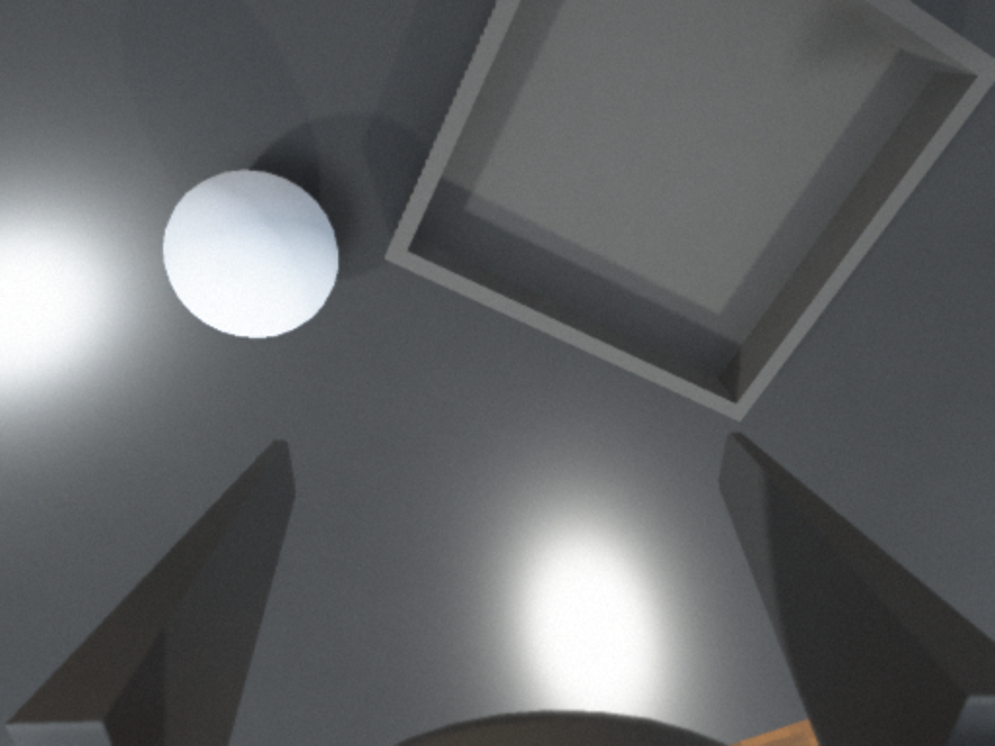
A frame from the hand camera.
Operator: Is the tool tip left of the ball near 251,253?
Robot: Nope
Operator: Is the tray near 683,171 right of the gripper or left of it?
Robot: Right for the tray near 683,171.
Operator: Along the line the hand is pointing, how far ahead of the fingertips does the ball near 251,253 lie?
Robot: Looks like 11.5 centimetres.
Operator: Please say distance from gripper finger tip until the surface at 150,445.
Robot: roughly 27.3 centimetres
